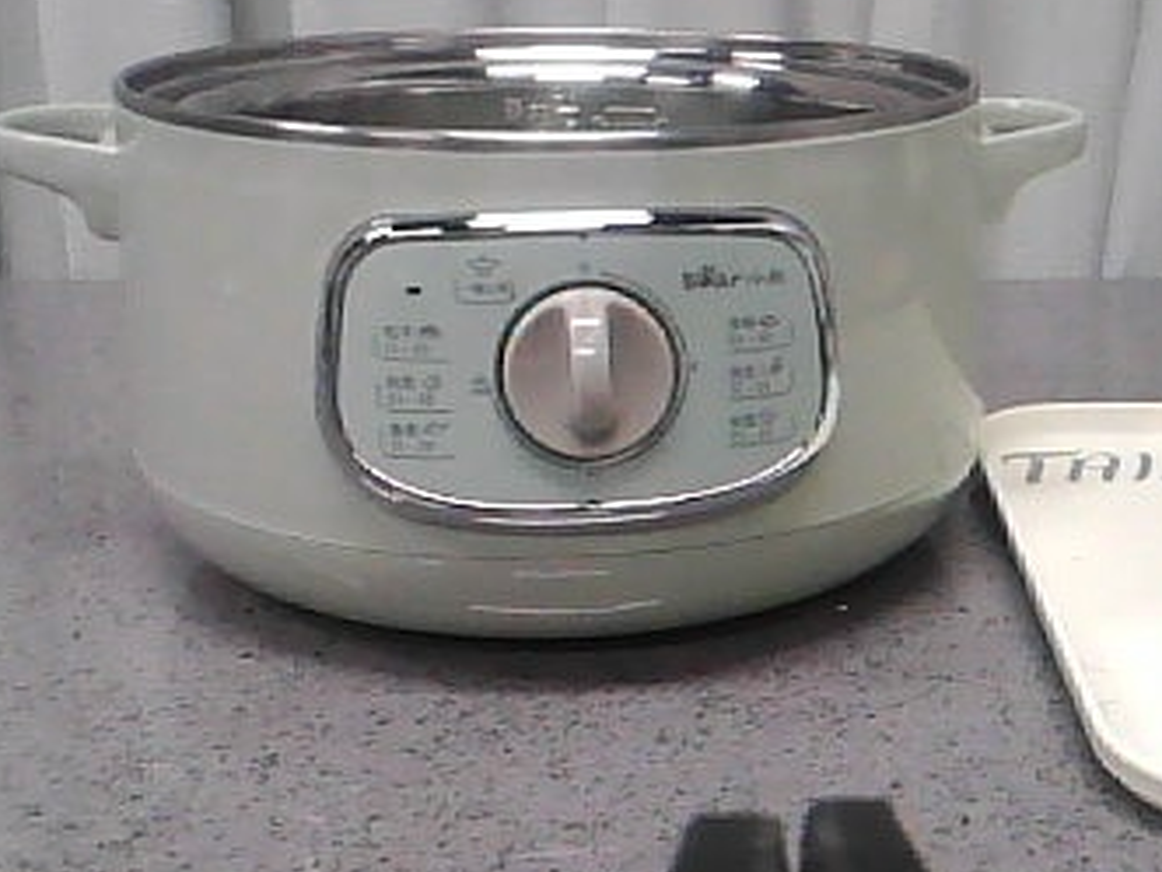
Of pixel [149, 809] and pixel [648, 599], pixel [648, 599] is higher.
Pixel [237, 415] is 0.067 m above the work surface.
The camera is 0.199 m above the work surface.
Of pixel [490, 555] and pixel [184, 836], pixel [490, 555] is higher.
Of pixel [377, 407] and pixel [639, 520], pixel [639, 520] is lower.
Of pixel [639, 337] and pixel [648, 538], pixel [648, 538] is lower.
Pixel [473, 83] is 0.121 m above the work surface.
